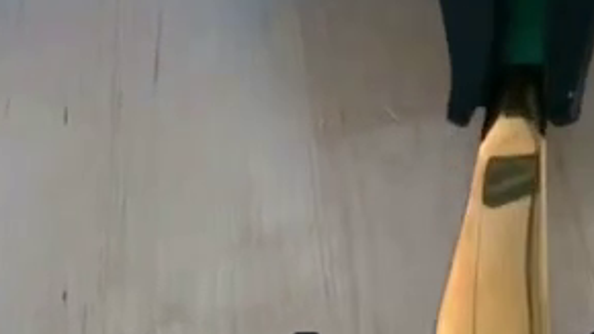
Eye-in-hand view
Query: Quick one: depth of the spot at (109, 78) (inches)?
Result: 6.1 inches or so.
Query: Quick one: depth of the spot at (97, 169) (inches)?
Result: 5.7 inches or so.
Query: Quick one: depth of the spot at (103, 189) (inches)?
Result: 5.5 inches or so.
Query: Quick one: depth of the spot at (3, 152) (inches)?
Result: 6.0 inches or so.
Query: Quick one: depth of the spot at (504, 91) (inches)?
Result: 4.3 inches or so.
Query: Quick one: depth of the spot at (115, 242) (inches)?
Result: 5.3 inches or so.
